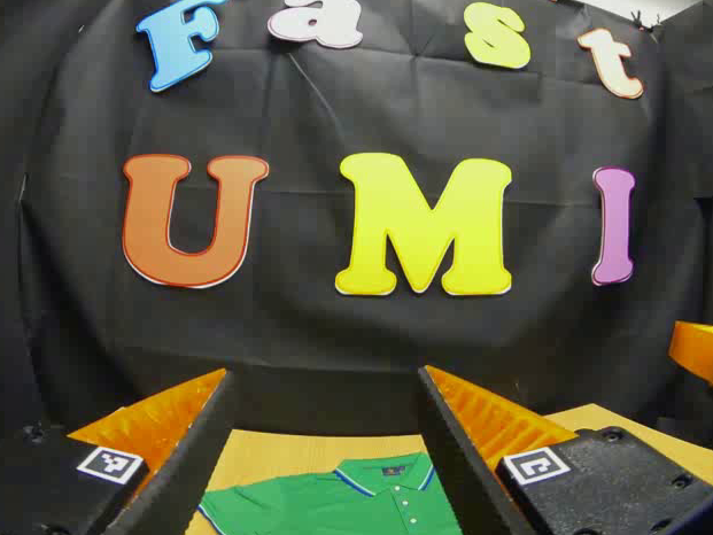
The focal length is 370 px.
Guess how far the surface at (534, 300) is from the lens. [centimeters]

around 69 centimetres

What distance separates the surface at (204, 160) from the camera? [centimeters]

around 69 centimetres

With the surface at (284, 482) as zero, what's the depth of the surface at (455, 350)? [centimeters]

around 20 centimetres

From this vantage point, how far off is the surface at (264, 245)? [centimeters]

around 67 centimetres

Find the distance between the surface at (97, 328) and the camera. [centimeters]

around 63 centimetres

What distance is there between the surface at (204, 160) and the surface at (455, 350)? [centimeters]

around 67 centimetres

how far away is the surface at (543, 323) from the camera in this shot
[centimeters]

around 70 centimetres

